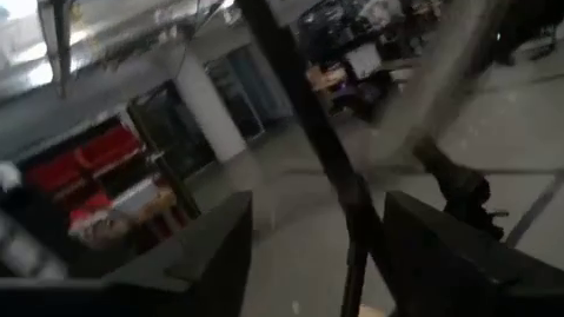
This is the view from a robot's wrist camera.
Figure out whether the point at (392, 35) or the point at (522, 219) is nearer the camera. the point at (522, 219)
I need to know if the point at (351, 289) is closer than 0.9 m to the camera. Reply YES or NO. YES
How far back from the lens is the point at (135, 165)? Give it in m. about 4.15 m
So how far away from us is the point at (93, 73) in this picture? Give it in m. about 4.88 m
which one closer to camera, the point at (7, 4) or the point at (0, 131)? the point at (7, 4)
From the point at (135, 165), how far is the point at (351, 289)? Give it in m. about 3.93 m
how far is it the point at (7, 4) to the point at (93, 73)
Give it in m. about 1.75 m
